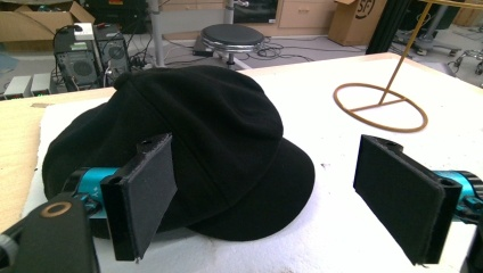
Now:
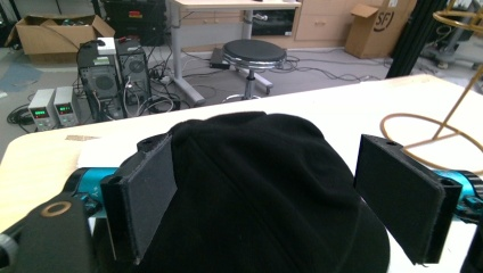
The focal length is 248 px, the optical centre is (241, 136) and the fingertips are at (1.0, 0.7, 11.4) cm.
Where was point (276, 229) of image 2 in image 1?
[193, 148]
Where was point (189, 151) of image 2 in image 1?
[125, 90]
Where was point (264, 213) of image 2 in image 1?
[183, 135]
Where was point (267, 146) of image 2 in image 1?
[191, 83]
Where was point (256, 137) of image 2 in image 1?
[183, 76]
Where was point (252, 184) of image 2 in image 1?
[173, 112]
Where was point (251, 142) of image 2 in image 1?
[177, 80]
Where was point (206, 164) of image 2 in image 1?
[137, 98]
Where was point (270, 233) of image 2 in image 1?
[188, 151]
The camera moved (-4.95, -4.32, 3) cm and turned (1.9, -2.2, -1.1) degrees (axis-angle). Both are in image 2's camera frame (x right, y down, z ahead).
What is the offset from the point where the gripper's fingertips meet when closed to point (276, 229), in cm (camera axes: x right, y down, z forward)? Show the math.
Same point in image 1: (193, 148)
Lens distortion: small
With the camera's turn undone = (193, 148) rotated by (-1.9, 2.2, 1.1) degrees = (202, 155)
Disparity in x = 202 - 276 = -74 px
Pixels from centre = 202 - 241 = -39 px
Depth = (focal length * move right - pixels from centre * move ahead) / disparity = (248 * (-4.95) - (-39) * 3) / (-74) = (-1227.6 - (-117)) / (-74) = -1110.6 / (-74) = 15.0 cm
Right of the camera = (x - centre x) * depth / focal length = (276 - 241) * 15.0 / 248 = 2.1 cm
Down from the camera = (y - centre y) * depth / focal length = (229 - 136) * 15.0 / 248 = 5.6 cm
Offset = (right, down, depth) - fingertips = (2.1, 5.6, 15.0) - (1.0, 0.7, 11.4) = (1.1, 4.9, 3.6) cm
Between the fingers? no
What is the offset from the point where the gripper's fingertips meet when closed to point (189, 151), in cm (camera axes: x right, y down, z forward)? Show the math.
Same point in image 1: (125, 90)
Lens distortion: small
With the camera's turn undone = (125, 90) rotated by (-1.9, 2.2, 1.1) degrees = (138, 97)
Disparity in y = 97 - 151 = -54 px
Pixels from centre = 97 - 136 = -39 px
Depth = (focal length * move down - pixels from centre * move ahead) / disparity = (248 * (-4.32) - (-39) * 3) / (-54) = (-1071.36 - (-117)) / (-54) = -954.36 / (-54) = 17.7 cm
Right of the camera = (x - centre x) * depth / focal length = (189 - 241) * 17.7 / 248 = -3.7 cm
Down from the camera = (y - centre y) * depth / focal length = (151 - 136) * 17.7 / 248 = 1.1 cm
Offset = (right, down, depth) - fingertips = (-3.7, 1.1, 17.7) - (1.0, 0.7, 11.4) = (-4.7, 0.4, 6.3) cm
Between the fingers? no
